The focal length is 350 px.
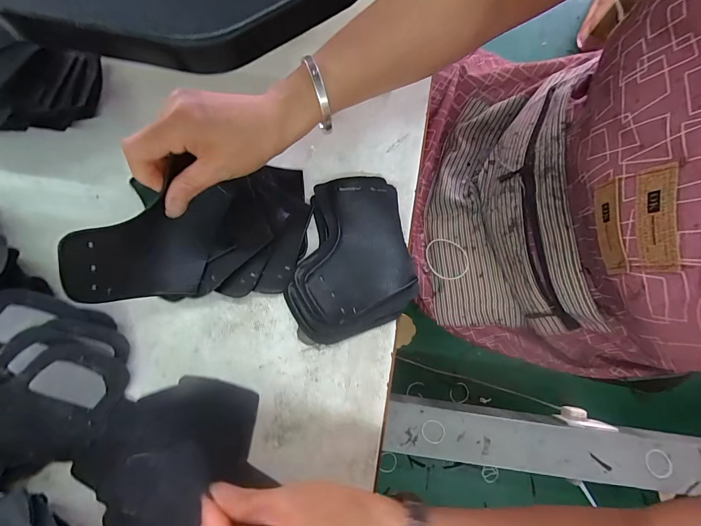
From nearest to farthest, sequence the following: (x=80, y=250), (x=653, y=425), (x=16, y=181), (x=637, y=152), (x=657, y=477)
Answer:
(x=637, y=152) → (x=80, y=250) → (x=16, y=181) → (x=657, y=477) → (x=653, y=425)

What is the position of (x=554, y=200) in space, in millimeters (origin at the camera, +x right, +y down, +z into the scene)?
(187, -58, 323)

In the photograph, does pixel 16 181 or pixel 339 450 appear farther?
pixel 16 181

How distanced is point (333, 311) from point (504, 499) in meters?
0.996

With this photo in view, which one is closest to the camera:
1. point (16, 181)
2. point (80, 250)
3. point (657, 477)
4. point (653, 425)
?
point (80, 250)

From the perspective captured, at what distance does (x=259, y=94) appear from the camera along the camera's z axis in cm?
24.3

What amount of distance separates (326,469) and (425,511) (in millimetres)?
86

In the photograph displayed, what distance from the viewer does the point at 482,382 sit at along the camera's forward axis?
3.326 ft

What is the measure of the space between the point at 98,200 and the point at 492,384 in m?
1.016

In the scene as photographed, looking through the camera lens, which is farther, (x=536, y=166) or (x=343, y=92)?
(x=536, y=166)

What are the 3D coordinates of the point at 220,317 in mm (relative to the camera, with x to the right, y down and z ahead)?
(-115, 48, 311)

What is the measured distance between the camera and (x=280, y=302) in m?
0.316

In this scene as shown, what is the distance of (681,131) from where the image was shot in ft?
0.620

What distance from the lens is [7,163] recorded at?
0.332m

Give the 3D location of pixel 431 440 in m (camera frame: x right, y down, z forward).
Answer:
(0.176, 0.383, 0.760)

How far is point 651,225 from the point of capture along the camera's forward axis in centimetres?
19.9

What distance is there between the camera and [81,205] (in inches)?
12.80

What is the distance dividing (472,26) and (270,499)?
381mm

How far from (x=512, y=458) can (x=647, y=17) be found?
80.4cm

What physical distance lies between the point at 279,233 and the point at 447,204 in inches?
8.65

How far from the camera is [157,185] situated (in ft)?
0.804

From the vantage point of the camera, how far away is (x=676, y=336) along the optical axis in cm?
19.2

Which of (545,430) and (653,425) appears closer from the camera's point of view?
(545,430)
